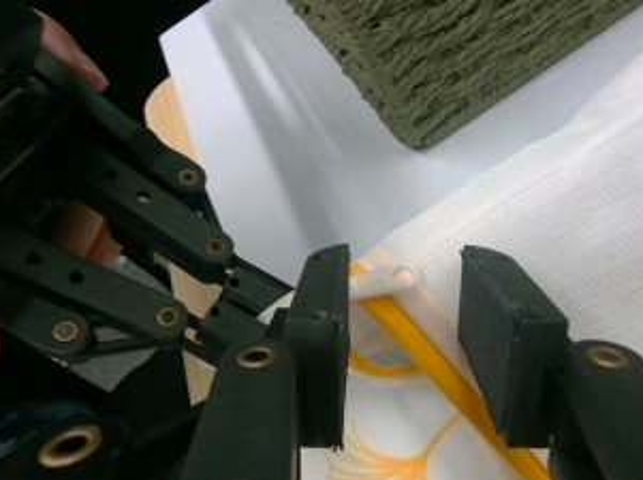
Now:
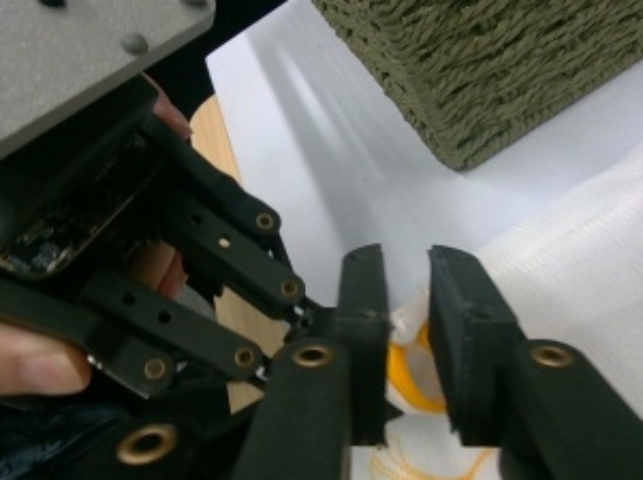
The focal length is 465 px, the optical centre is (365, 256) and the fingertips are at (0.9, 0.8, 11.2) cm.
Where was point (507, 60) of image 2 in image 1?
[462, 34]
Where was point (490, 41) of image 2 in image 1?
[443, 13]
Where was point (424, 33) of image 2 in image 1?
[375, 3]
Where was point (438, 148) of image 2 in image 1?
[396, 126]
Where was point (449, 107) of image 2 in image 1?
[405, 83]
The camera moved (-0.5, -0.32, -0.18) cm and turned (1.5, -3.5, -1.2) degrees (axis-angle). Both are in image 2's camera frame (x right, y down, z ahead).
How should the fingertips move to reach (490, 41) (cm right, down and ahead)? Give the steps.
Same point in image 1: (443, 13)
Lens distortion: small
With the camera's turn undone = (443, 13) rotated by (-1.5, 3.5, 1.2) degrees = (476, 27)
Shift in x = 476 - 490 = -14 px
Pixels from centre = 476 - 365 = 111 px
Depth = (focal length · move right - pixels from centre · move ahead) / shift = (465 · (-0.5) - 111 · (-0.18)) / (-14) = (-232.5 - (-19.98)) / (-14) = -212.52 / (-14) = 15.2 cm
Right of the camera = (x - centre x) · depth / focal length = (490 - 365) · 15.2 / 465 = 4.1 cm
Down from the camera = (y - centre y) · depth / focal length = (41 - 256) · 15.2 / 465 = -7.0 cm
From the fingertips = (right, down, depth) - fingertips = (4.1, -7.0, 15.2) - (0.9, 0.8, 11.2) = (3.2, -7.8, 4.0) cm
Between the fingers? no
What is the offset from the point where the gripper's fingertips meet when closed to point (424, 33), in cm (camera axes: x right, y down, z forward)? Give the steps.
Same point in image 1: (375, 3)
Lens distortion: small
With the camera's turn undone = (375, 3) rotated by (-1.5, 3.5, 1.2) degrees = (408, 18)
Shift in x = 408 - 424 = -16 px
Pixels from centre = 408 - 365 = 43 px
Depth = (focal length · move right - pixels from centre · move ahead) / shift = (465 · (-0.5) - 43 · (-0.18)) / (-16) = (-232.5 - (-7.74)) / (-16) = -224.76 / (-16) = 14.0 cm
Right of the camera = (x - centre x) · depth / focal length = (424 - 365) · 14.0 / 465 = 1.8 cm
Down from the camera = (y - centre y) · depth / focal length = (33 - 256) · 14.0 / 465 = -6.7 cm
From the fingertips = (right, down, depth) - fingertips = (1.8, -6.7, 14.0) - (0.9, 0.8, 11.2) = (0.9, -7.5, 2.8) cm
Between the fingers? no
